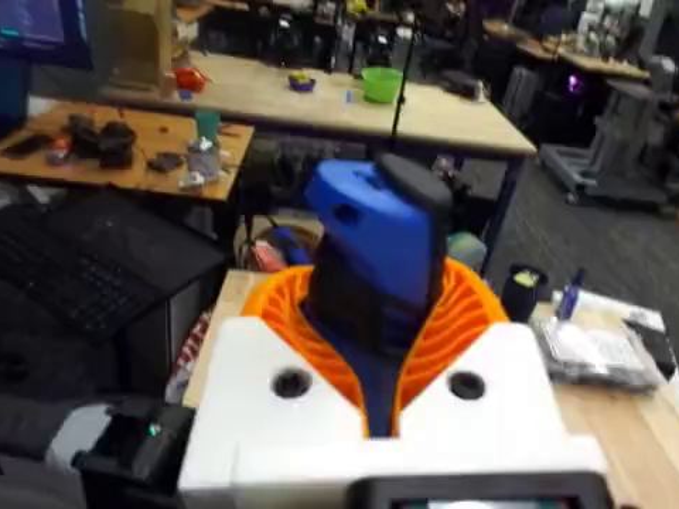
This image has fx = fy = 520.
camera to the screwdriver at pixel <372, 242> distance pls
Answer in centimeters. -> 15.0 centimeters
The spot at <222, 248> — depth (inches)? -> 39.8 inches
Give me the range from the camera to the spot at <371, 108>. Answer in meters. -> 2.471 meters
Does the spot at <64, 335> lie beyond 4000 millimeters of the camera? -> No
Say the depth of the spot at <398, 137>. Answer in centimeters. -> 224.7 centimeters
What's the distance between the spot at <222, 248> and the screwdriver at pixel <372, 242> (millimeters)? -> 891 millimeters
